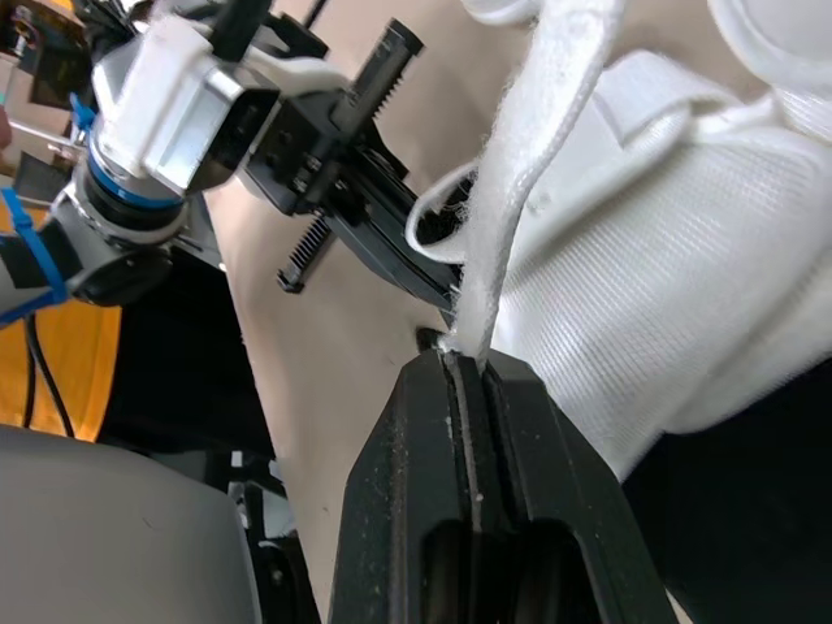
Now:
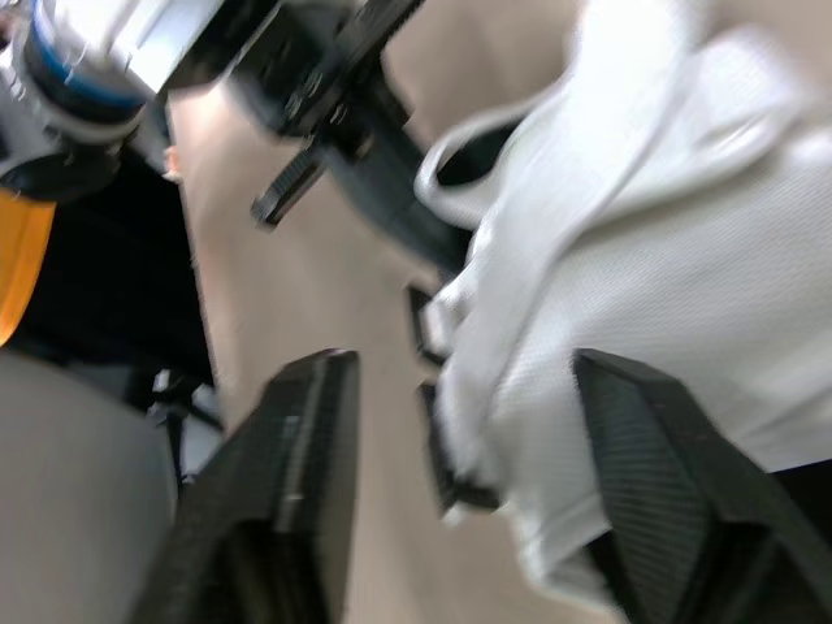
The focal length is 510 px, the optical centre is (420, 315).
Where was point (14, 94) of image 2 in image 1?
[81, 217]
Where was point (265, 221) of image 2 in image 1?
[293, 291]
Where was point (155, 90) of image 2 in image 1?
[176, 196]
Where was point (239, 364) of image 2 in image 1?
[292, 429]
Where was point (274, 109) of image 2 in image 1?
[283, 192]
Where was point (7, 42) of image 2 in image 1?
[71, 175]
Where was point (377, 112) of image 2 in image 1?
[372, 177]
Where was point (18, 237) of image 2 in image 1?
[95, 344]
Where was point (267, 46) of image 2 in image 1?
[268, 140]
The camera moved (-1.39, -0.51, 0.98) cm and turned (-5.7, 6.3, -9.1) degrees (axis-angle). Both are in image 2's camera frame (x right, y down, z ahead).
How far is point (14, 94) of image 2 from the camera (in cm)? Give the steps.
In image 1: (81, 217)
Lens distortion: small
Without the rotation = (81, 217) rotated by (5.7, -6.3, 9.1) degrees = (8, 88)
Parallax in x = 8 - 14 = -6 px, too small to triangulate
Estimated depth ≈ 24.8 cm
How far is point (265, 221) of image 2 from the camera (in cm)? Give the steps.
In image 1: (293, 291)
Lens distortion: small
Without the rotation = (293, 291) rotated by (5.7, -6.3, 9.1) degrees = (240, 213)
Parallax in x = 240 - 265 = -25 px
Pixels from centre = 240 - 420 = -180 px
Depth = (focal length * move right - pixels from centre * move ahead) / parallax = (510 * (-1.39) - (-180) * 0.98) / (-25) = (-708.9 - (-176.4)) / (-25) = -532.5 / (-25) = 21.3 cm
